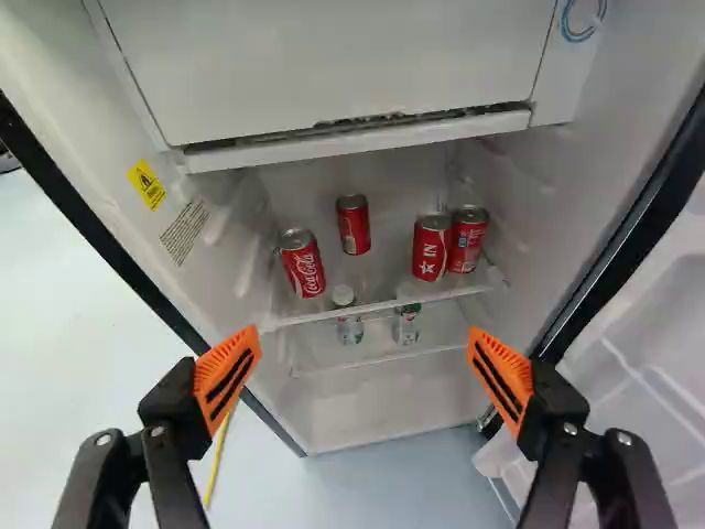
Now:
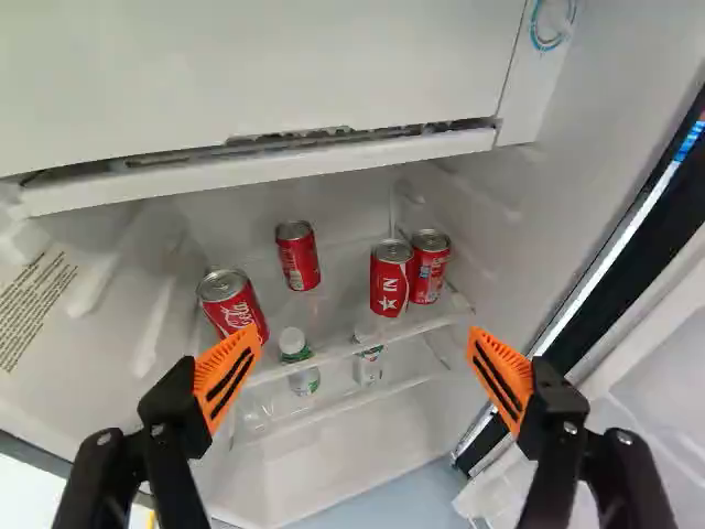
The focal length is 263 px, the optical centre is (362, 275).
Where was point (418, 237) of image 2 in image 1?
[459, 211]
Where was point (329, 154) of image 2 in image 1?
[386, 134]
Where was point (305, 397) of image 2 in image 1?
[351, 346]
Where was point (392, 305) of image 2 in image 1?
[430, 270]
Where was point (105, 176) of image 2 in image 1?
[238, 149]
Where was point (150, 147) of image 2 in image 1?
[268, 129]
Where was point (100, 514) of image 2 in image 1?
on the gripper
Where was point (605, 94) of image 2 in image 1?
[627, 79]
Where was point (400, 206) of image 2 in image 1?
[449, 184]
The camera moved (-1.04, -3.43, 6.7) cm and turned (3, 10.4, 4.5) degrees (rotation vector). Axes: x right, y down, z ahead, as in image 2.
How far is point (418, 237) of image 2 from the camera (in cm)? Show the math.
Match in image 1: (459, 211)
Lens distortion: small
Corrected for the turn = (459, 211) rotated by (-3, -10.4, -4.5) degrees = (403, 223)
Shift in x = 403 - 418 = -15 px
Pixels from centre = 403 - 362 = 41 px
Depth = (focal length * move right - pixels from centre * move ahead) / shift = (263 * (-1.04) - 41 * 6.7) / (-15) = (-273.52 - 274.7) / (-15) = -548.22 / (-15) = 36.5 cm
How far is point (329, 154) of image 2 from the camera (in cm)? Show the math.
Match in image 1: (386, 134)
Lens distortion: small
Corrected for the turn = (386, 134) rotated by (-3, -10.4, -4.5) degrees = (328, 151)
Shift in y = 151 - 154 = -3 px, too small to triangulate
Depth ~ 19.1 cm
